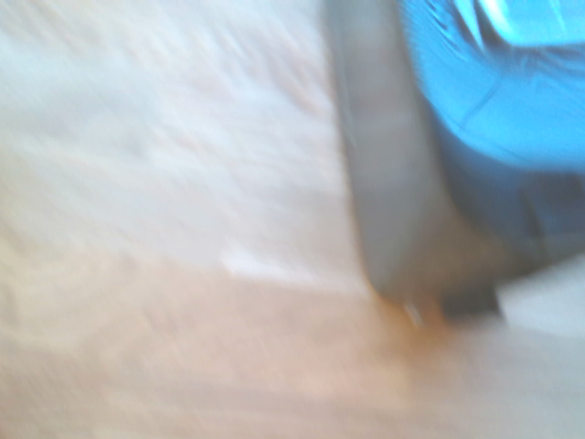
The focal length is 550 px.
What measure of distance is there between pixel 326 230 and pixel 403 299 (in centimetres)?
4.9

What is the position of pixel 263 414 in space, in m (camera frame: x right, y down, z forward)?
(-0.014, 0.092, 0.256)

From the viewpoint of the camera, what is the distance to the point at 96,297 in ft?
0.867

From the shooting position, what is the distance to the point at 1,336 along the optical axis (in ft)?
0.851

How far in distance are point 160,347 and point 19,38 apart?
0.174 metres

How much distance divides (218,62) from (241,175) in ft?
0.199

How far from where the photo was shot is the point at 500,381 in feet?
0.852

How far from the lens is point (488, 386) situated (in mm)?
259

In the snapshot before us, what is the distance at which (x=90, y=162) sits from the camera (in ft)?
0.911

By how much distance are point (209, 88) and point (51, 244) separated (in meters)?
0.109

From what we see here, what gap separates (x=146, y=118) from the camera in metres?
0.282

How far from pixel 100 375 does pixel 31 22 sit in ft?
0.597

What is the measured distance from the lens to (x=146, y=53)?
287mm

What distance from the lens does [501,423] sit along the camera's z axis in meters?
0.255

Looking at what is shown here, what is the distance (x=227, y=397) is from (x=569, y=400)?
157mm

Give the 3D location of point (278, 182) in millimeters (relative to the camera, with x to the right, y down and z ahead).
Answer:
(-8, -16, 278)

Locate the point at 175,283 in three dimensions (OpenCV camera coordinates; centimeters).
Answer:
(-5.7, 3.3, 26.7)

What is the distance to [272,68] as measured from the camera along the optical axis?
0.942 feet
